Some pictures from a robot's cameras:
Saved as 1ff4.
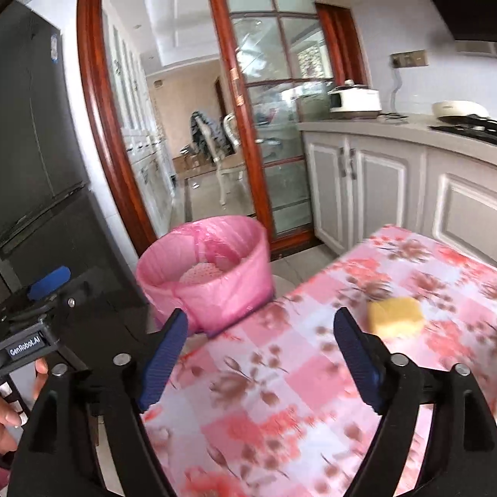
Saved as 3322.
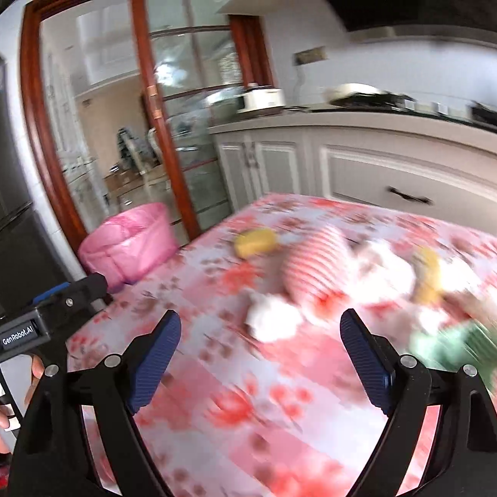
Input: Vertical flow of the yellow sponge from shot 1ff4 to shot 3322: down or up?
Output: up
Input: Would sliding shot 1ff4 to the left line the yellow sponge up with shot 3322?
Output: yes
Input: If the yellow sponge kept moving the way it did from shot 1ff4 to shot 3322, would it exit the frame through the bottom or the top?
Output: the top
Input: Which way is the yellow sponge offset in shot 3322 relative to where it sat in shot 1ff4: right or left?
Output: left
